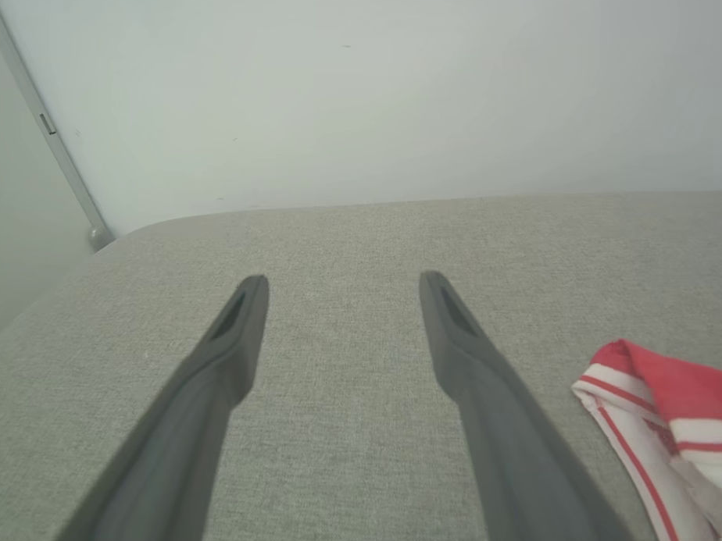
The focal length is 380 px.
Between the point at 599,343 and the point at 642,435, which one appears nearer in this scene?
the point at 642,435

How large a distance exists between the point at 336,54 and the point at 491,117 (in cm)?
25.6

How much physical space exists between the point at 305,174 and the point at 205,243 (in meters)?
0.31

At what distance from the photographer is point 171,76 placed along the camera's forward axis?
616 millimetres

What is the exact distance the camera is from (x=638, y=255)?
0.30m

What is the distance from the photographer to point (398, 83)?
574 millimetres

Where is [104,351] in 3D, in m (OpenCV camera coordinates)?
(-0.191, 0.061, 0.286)

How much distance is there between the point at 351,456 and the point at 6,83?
2.694ft

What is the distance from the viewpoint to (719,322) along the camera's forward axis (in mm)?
236

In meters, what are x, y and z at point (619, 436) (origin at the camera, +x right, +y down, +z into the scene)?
(0.127, 0.081, 0.186)

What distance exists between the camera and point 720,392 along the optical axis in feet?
0.57

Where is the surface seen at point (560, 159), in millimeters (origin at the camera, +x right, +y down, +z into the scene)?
(321, -179, 602)

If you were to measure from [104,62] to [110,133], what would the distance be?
0.411 ft

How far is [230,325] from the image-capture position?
9.1 centimetres

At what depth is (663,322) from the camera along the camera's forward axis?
242mm

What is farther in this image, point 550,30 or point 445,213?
point 550,30

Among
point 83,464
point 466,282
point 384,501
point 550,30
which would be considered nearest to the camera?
point 384,501

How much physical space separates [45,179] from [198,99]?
333 millimetres

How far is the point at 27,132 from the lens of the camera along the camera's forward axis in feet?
2.12

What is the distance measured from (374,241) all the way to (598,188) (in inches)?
18.17

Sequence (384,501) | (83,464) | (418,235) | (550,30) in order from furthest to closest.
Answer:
(550,30) > (418,235) > (83,464) > (384,501)

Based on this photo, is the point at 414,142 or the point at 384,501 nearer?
the point at 384,501

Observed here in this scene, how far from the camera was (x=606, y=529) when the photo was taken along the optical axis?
47 millimetres
